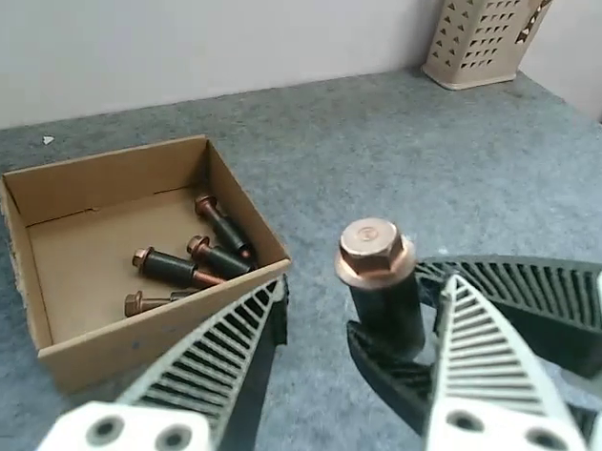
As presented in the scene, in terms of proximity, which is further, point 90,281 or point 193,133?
point 193,133

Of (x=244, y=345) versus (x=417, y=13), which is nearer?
(x=244, y=345)

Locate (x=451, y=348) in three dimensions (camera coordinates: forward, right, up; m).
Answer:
(0.087, 0.030, -0.025)

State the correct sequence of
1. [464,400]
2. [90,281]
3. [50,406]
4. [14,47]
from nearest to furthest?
[464,400]
[50,406]
[90,281]
[14,47]

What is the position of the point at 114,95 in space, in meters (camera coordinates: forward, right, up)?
(0.459, -0.198, 0.138)

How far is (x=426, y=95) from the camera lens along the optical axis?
1.875ft

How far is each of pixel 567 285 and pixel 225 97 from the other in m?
0.438

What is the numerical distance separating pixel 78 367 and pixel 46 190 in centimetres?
14.6

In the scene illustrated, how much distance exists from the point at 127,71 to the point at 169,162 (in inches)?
6.33

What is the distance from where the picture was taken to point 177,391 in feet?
0.286

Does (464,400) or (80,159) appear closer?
(464,400)

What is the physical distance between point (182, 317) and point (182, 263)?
61 mm

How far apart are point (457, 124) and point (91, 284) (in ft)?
1.454

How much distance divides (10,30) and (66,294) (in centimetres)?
24.4

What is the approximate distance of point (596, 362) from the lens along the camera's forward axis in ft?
0.344

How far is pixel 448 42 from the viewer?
56.9 centimetres

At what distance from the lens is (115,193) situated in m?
0.347

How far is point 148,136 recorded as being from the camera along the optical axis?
422 mm

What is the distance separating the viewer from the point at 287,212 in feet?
1.248

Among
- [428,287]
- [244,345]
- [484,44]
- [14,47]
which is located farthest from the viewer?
[484,44]

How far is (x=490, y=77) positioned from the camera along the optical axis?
0.623m

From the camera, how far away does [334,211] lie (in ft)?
1.283

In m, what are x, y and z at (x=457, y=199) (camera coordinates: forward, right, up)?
(0.432, 0.156, 0.026)
